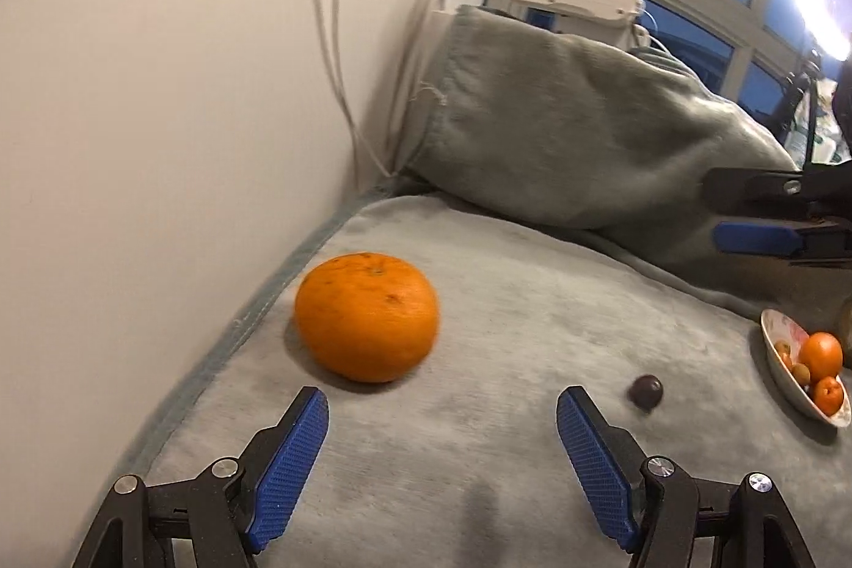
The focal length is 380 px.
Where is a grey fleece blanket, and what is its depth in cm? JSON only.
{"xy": [441, 546], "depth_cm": 12.3}
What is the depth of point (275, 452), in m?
0.08
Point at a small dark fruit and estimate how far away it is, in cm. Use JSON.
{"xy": [645, 392], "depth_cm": 20.8}
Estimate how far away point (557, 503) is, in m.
0.15
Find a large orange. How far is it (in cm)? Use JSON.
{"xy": [366, 312], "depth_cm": 15.9}
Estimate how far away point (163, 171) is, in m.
0.11
